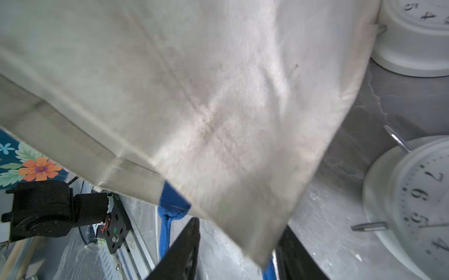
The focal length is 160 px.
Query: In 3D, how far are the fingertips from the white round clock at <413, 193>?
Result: My estimate: 0.136 meters.
